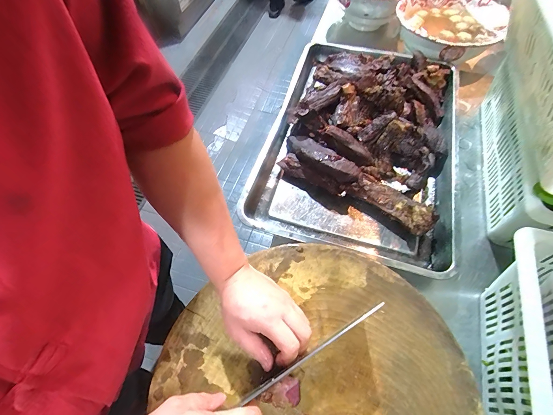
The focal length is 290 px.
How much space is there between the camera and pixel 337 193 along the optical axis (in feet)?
1.93

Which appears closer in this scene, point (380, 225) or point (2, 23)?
point (2, 23)

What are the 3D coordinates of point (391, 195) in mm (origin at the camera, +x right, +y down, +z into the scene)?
(228, -24, 571)

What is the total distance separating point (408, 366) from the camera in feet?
1.25

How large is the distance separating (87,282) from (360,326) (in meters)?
0.34

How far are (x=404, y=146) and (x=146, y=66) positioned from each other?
0.55 metres

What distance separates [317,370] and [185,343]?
182 mm

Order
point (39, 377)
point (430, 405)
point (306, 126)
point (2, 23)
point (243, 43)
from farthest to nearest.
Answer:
point (243, 43) > point (306, 126) > point (430, 405) > point (39, 377) > point (2, 23)

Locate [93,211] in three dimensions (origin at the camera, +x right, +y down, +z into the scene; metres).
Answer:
(-0.138, 0.003, 0.217)

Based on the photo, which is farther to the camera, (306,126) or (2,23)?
(306,126)

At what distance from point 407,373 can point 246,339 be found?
0.714 feet

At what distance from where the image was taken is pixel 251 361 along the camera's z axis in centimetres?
38.6

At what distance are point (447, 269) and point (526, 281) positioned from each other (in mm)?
105

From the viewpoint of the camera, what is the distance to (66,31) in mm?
171

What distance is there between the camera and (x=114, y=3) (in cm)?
21.8

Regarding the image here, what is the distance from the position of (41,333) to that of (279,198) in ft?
1.56

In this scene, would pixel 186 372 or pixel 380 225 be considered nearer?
pixel 186 372

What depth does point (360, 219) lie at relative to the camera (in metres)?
0.57

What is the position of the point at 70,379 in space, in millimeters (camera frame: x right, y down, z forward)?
(-160, 133, 222)

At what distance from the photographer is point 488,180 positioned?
63.3 centimetres

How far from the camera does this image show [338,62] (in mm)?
756

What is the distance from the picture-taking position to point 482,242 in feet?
1.88

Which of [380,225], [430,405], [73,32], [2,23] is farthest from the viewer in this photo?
[380,225]
